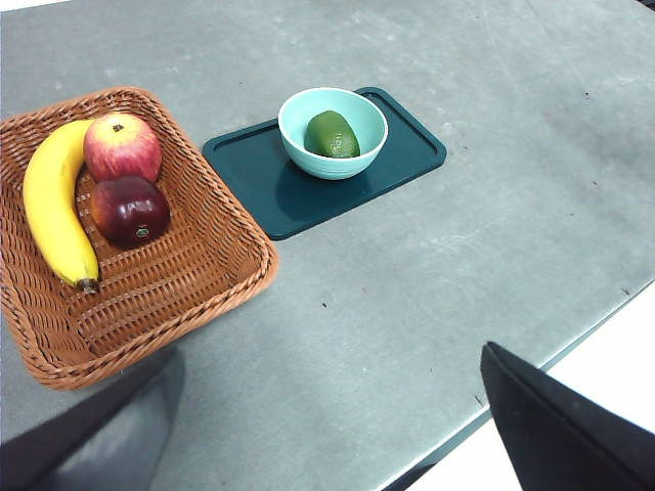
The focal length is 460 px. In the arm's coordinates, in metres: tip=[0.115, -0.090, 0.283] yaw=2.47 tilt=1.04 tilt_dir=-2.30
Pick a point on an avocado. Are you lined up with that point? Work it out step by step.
Avocado: pixel (333, 134)
Where the gripper would land, going straight down: below the image
Offset right in the image ~ 0.016 m
Offset up in the image ~ 0.354 m
Image right, in the arm's axes = (cos(yaw), sin(yaw)) = (cos(2.47), sin(2.47)) = (-0.783, 0.622)
Image up, in the arm's axes = (-sin(yaw), cos(yaw)) = (-0.622, -0.783)
Move = offset right * image right + offset up * image up = 0.016 * (-0.783, 0.622) + 0.354 * (-0.622, -0.783) = (-0.233, -0.267) m
Target = tip + move = (0.115, -0.090) + (-0.233, -0.267) = (-0.118, -0.357) m
Distance to move = sqrt((-0.233)**2 + (-0.267)**2) = 0.354 m
Lined up (within 0.02 m)? 0.354 >= 0.02, so no
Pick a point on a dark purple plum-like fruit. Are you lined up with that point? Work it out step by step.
Dark purple plum-like fruit: pixel (129, 210)
Where the gripper would land, going straight down: below the image
Offset right in the image ~ -0.159 m
Offset up in the image ~ 0.222 m
Image right, in the arm's axes = (cos(yaw), sin(yaw)) = (cos(2.47), sin(2.47)) = (-0.783, 0.622)
Image up, in the arm's axes = (-sin(yaw), cos(yaw)) = (-0.622, -0.783)
Move = offset right * image right + offset up * image up = -0.159 * (-0.783, 0.622) + 0.222 * (-0.622, -0.783) = (-0.014, -0.273) m
Target = tip + move = (0.115, -0.090) + (-0.014, -0.273) = (0.101, -0.363) m
Distance to move = sqrt((-0.014)**2 + (-0.273)**2) = 0.273 m
Lined up (within 0.02 m)? 0.273 >= 0.02, so no
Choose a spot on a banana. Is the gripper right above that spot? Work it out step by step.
Banana: pixel (51, 199)
Where the gripper would land, going straight down: below the image
Offset right in the image ~ -0.230 m
Offset up in the image ~ 0.235 m
Image right, in the arm's axes = (cos(yaw), sin(yaw)) = (cos(2.47), sin(2.47)) = (-0.783, 0.622)
Image up, in the arm's axes = (-sin(yaw), cos(yaw)) = (-0.622, -0.783)
Move = offset right * image right + offset up * image up = -0.230 * (-0.783, 0.622) + 0.235 * (-0.622, -0.783) = (0.034, -0.327) m
Target = tip + move = (0.115, -0.090) + (0.034, -0.327) = (0.149, -0.417) m
Distance to move = sqrt(0.034**2 + (-0.327)**2) = 0.329 m
Lined up (within 0.02 m)? 0.329 >= 0.02, so no
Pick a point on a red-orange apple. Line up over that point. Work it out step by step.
Red-orange apple: pixel (121, 146)
Where the gripper would land, going straight down: below the image
Offset right in the image ~ -0.178 m
Offset up in the image ~ 0.282 m
Image right, in the arm's axes = (cos(yaw), sin(yaw)) = (cos(2.47), sin(2.47)) = (-0.783, 0.622)
Image up, in the arm's axes = (-sin(yaw), cos(yaw)) = (-0.622, -0.783)
Move = offset right * image right + offset up * image up = -0.178 * (-0.783, 0.622) + 0.282 * (-0.622, -0.783) = (-0.036, -0.332) m
Target = tip + move = (0.115, -0.090) + (-0.036, -0.332) = (0.079, -0.422) m
Distance to move = sqrt((-0.036)**2 + (-0.332)**2) = 0.334 m
Lined up to begin with (within 0.02 m)? 0.334 >= 0.02, so no
